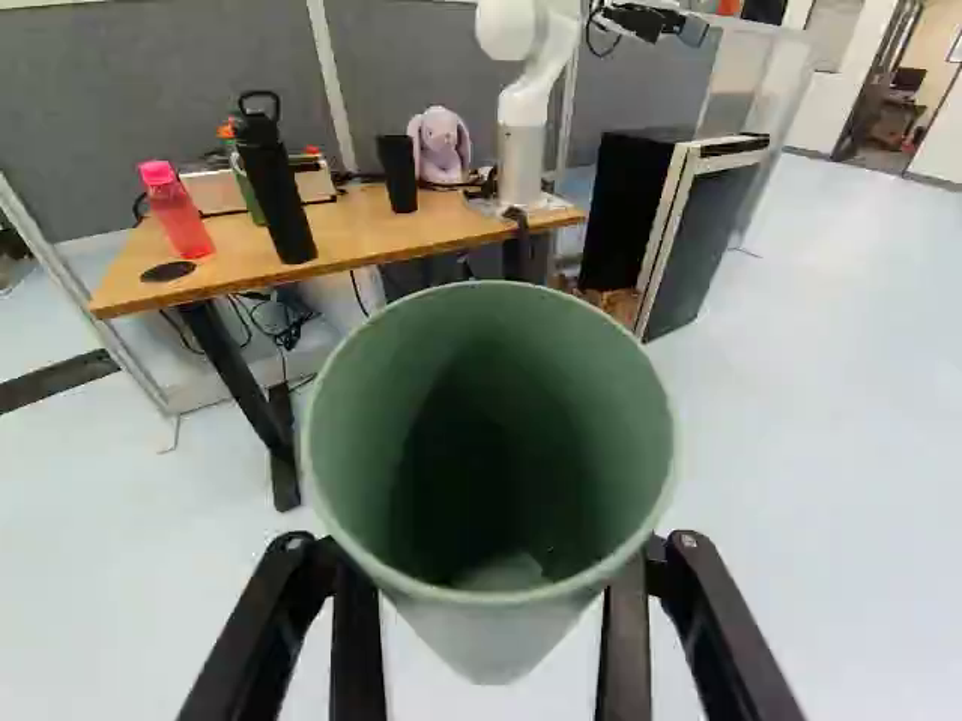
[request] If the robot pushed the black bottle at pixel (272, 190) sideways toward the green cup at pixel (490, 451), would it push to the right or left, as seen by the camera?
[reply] right
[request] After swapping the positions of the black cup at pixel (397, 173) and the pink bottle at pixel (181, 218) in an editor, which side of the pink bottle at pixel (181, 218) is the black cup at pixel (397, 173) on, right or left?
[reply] left
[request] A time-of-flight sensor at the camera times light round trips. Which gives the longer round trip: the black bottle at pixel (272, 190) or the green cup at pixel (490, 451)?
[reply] the black bottle
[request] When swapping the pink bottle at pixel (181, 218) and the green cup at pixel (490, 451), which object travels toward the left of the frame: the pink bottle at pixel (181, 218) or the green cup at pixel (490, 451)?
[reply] the green cup
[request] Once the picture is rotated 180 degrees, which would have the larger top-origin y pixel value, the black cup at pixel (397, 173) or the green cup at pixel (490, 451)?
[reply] the black cup
